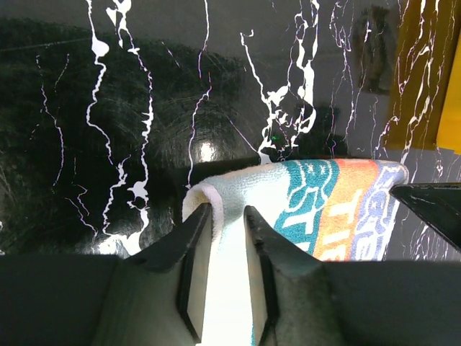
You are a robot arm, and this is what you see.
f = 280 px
gap between jaw tips and the towel at (333, 207) in mm? -> 130
